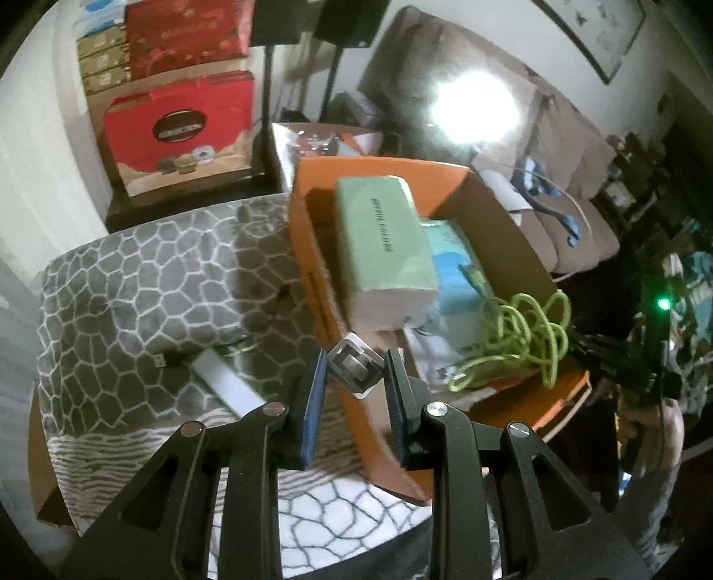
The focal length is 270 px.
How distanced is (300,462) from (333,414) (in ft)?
0.570

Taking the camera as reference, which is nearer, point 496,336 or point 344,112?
point 496,336

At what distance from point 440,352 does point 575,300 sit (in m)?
1.819

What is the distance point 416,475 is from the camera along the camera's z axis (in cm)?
16.3

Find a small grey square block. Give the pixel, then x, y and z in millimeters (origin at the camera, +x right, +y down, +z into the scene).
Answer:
(355, 371), at (1, 40, 128)

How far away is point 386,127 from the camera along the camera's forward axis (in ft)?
2.568

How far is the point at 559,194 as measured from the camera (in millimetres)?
1178

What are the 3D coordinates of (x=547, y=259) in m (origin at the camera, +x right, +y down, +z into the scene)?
(0.732, -0.106, 0.855)

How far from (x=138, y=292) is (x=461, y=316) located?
0.350 metres

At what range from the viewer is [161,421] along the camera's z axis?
177mm

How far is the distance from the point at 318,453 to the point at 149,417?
15.8cm

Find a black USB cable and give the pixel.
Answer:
(163, 359)

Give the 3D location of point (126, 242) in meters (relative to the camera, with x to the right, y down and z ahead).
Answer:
(-0.271, -0.053, 0.243)

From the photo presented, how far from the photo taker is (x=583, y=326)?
51.67 inches

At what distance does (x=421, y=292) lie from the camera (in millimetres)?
201

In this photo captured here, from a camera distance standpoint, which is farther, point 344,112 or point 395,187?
point 344,112

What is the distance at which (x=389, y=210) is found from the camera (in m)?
0.232

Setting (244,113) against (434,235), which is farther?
(244,113)

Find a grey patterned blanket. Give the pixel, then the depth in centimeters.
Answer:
[147,277], 23.5 centimeters

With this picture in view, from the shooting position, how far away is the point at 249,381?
22.1cm

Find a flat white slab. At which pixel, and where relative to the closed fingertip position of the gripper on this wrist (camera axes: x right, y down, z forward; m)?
(227, 386), offset (-0.100, 0.044, 0.063)

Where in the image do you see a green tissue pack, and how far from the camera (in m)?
(383, 241), 0.213 m

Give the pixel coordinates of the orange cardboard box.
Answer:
(312, 268)
